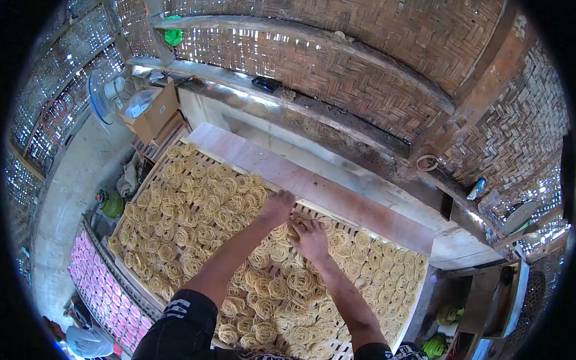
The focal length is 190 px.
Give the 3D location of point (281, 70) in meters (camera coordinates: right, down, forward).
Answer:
(-0.025, -0.407, 0.609)

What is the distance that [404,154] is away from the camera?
60.2cm

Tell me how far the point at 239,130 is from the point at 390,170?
28.54 inches

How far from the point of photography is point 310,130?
73.2 cm

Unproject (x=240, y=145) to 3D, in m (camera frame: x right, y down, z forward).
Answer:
(-0.191, -0.137, 0.724)

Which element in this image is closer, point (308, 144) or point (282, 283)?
point (282, 283)

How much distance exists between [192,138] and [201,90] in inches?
10.28

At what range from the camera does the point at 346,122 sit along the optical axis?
0.645m

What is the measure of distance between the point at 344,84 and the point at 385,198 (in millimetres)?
525

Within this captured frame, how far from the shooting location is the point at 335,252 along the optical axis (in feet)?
1.853

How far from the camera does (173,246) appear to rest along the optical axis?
516 mm

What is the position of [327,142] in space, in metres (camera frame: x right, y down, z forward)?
(0.159, -0.148, 0.725)

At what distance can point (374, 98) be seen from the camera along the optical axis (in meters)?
0.558

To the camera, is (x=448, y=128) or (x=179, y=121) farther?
(x=179, y=121)

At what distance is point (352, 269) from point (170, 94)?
44.08 inches

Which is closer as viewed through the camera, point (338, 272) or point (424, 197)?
point (338, 272)

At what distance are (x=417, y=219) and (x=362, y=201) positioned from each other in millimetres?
373

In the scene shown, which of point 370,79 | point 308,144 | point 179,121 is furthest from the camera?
point 179,121

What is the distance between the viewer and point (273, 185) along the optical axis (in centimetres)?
64.1

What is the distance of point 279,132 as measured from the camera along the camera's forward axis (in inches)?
30.01

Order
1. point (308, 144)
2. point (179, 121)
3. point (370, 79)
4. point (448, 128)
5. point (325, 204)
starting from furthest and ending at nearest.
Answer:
1. point (179, 121)
2. point (308, 144)
3. point (325, 204)
4. point (370, 79)
5. point (448, 128)

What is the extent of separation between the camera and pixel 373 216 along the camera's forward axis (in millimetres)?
655

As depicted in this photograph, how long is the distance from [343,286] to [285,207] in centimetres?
27.0
